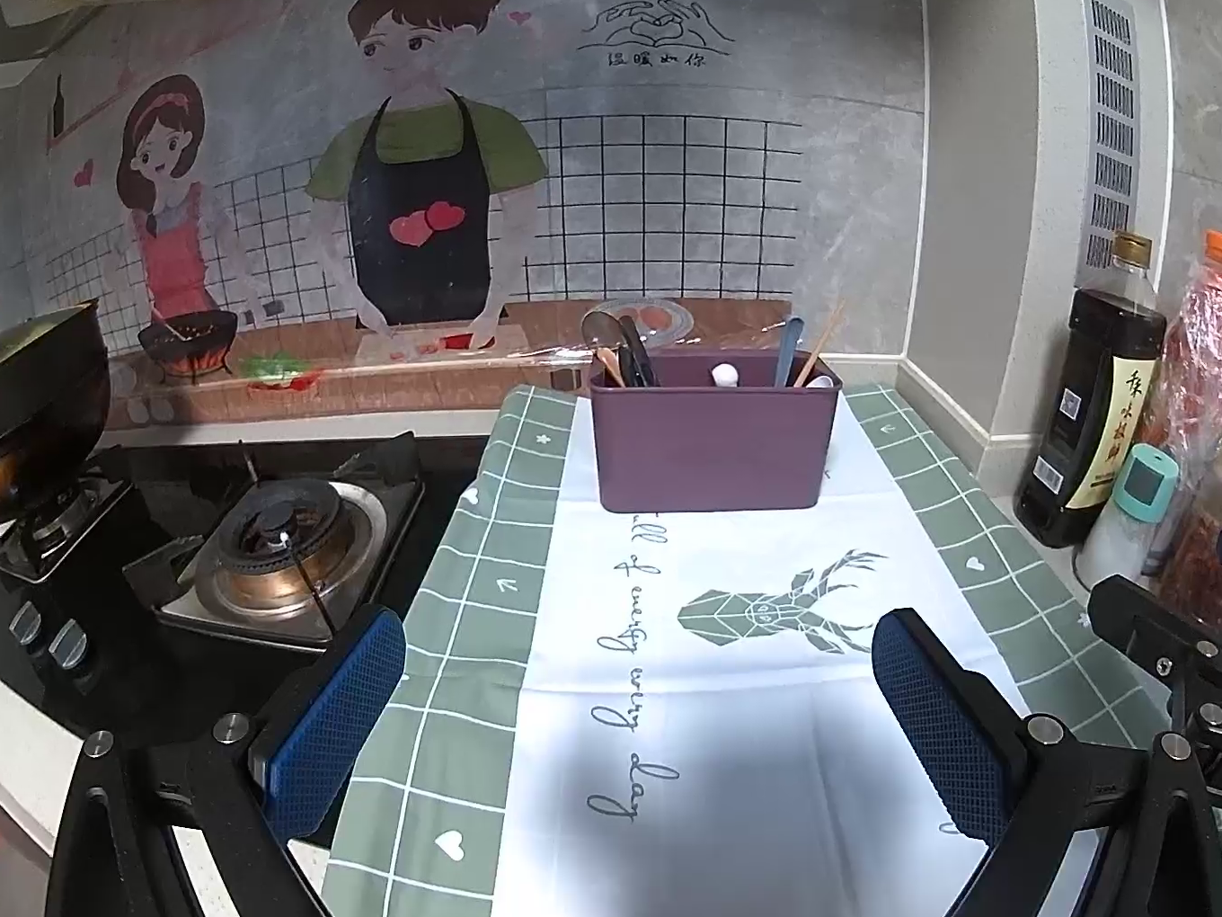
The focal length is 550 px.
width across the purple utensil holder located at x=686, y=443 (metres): 0.181
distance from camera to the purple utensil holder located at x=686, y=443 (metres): 0.411
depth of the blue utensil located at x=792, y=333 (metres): 0.414
